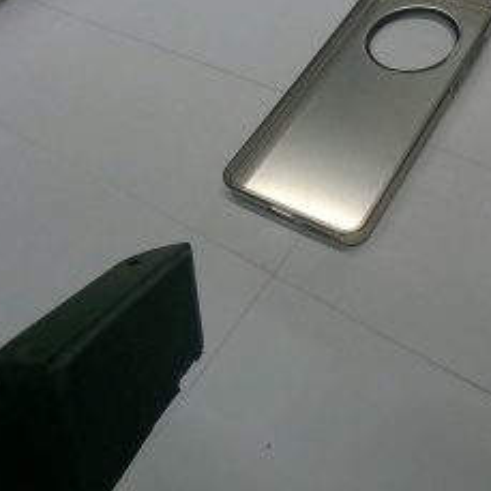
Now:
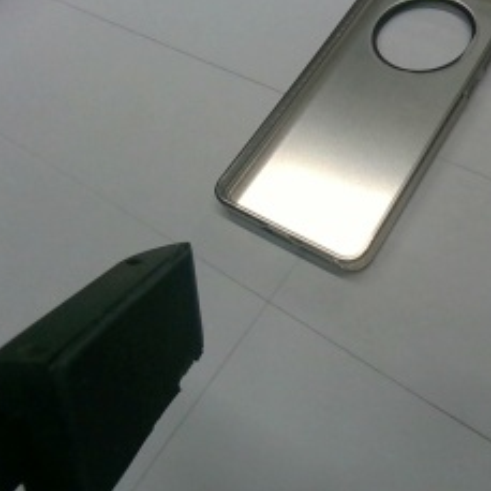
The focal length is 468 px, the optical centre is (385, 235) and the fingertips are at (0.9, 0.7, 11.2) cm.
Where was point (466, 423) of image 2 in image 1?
[458, 374]
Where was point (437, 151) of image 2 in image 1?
[426, 139]
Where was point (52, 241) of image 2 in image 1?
[67, 227]
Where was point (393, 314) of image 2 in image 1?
[389, 281]
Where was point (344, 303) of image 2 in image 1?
[344, 273]
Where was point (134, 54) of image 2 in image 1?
[143, 61]
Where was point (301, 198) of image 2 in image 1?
[302, 182]
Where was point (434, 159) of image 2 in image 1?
[423, 147]
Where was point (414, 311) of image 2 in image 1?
[409, 279]
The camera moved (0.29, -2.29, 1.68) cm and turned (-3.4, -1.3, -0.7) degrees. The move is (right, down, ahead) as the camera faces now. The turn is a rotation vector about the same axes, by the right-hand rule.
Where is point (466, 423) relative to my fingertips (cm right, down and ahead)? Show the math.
In image 1: (458, 374)
Lens distortion: small
Without the rotation = (458, 374) rotated by (3.4, 1.3, 0.7) degrees = (466, 346)
Shift in y = 346 - 423 = -77 px
Pixels from centre = 346 - 235 = 111 px
Depth = (focal length × move down - pixels from centre × move ahead) / shift = (468 × (-2.29) - 111 × 1.68) / (-77) = (-1071.72 - 186.48) / (-77) = -1258.2 / (-77) = 16.3 cm
Right of the camera = (x - centre x) × depth / focal length = (466 - 385) × 16.3 / 468 = 2.8 cm
Down from the camera = (y - centre y) × depth / focal length = (423 - 235) × 16.3 / 468 = 6.5 cm
Offset = (right, down, depth) - fingertips = (2.8, 6.5, 16.3) - (0.9, 0.7, 11.2) = (1.9, 5.8, 5.1) cm
Would closing now pinch that exact spot? no
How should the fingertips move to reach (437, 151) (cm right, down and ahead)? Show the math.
In image 1: (426, 139)
Lens distortion: small
Without the rotation = (426, 139) rotated by (3.4, 1.3, 0.7) degrees = (439, 110)
Shift in y = 110 - 151 = -41 px
Pixels from centre = 110 - 235 = -125 px
Depth = (focal length × move down - pixels from centre × move ahead) / shift = (468 × (-2.29) - (-125) × 1.68) / (-41) = (-1071.72 - (-210)) / (-41) = -861.72 / (-41) = 21.0 cm
Right of the camera = (x - centre x) × depth / focal length = (437 - 385) × 21.0 / 468 = 2.3 cm
Down from the camera = (y - centre y) × depth / focal length = (151 - 235) × 21.0 / 468 = -3.8 cm
Offset = (right, down, depth) - fingertips = (2.3, -3.8, 21.0) - (0.9, 0.7, 11.2) = (1.4, -4.5, 9.8) cm
Would closing now pinch that exact spot? no
